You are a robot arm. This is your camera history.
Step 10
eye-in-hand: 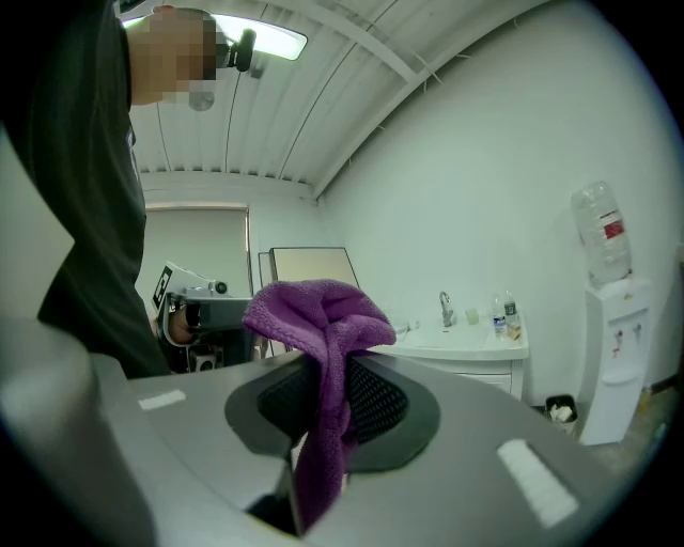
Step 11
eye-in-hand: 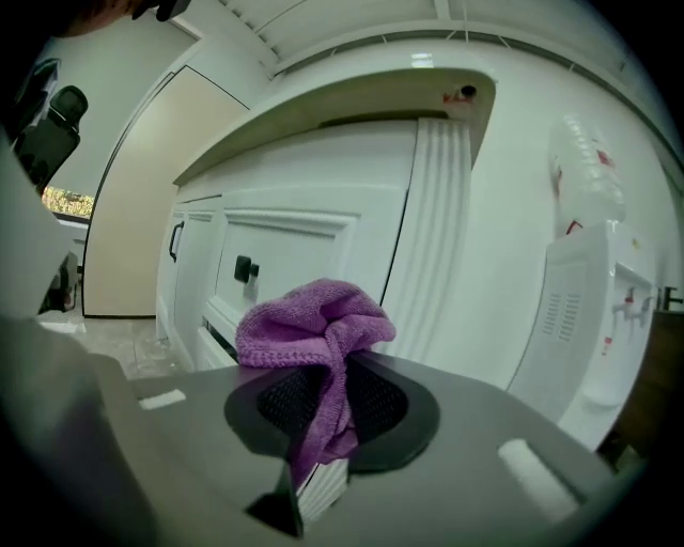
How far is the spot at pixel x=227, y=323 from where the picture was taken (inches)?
7.5
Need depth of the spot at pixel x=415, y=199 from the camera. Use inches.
4.6
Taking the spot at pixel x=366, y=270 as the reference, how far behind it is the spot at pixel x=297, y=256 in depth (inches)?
1.2
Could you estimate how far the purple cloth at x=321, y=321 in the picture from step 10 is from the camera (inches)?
3.8
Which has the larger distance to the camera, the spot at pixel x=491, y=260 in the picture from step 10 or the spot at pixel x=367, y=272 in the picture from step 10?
spot at pixel x=367, y=272 in the picture from step 10
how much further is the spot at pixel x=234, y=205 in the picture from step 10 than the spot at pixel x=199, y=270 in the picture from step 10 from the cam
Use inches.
11.7
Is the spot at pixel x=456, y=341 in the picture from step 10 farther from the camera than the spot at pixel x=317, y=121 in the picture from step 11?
yes
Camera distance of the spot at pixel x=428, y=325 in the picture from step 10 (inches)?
46.5
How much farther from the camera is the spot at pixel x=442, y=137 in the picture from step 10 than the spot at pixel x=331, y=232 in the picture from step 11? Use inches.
32.6
